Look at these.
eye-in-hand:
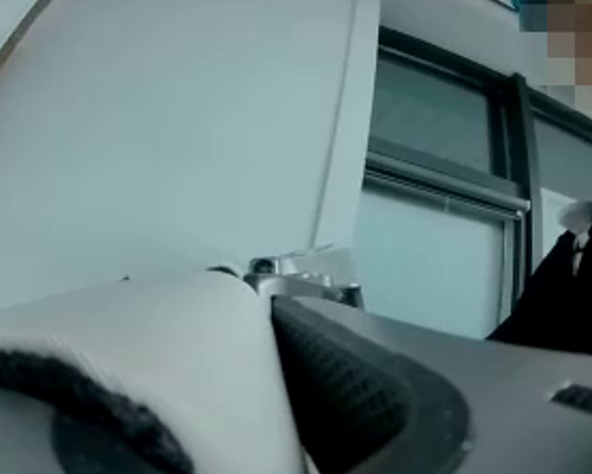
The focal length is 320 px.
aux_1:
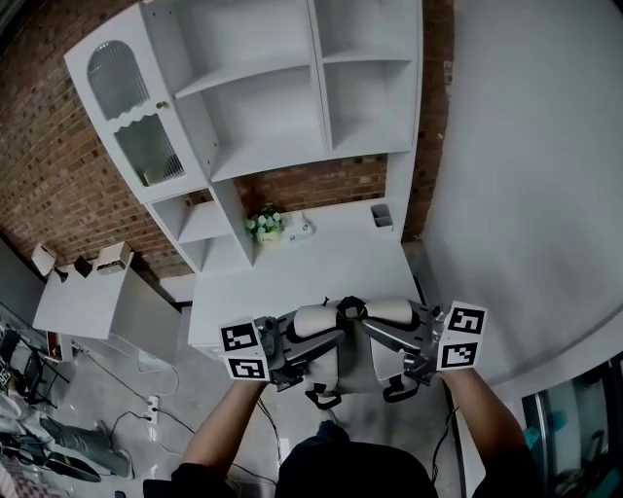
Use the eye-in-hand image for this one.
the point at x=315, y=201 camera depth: 82 cm.
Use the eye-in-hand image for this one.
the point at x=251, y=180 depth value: 79 cm.
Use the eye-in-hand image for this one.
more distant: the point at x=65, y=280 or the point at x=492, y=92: The point at x=492, y=92.
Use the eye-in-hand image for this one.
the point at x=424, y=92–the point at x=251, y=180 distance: 114 cm.
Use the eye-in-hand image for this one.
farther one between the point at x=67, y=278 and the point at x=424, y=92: The point at x=424, y=92.
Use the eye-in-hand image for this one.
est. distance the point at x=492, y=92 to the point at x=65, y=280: 204 cm.
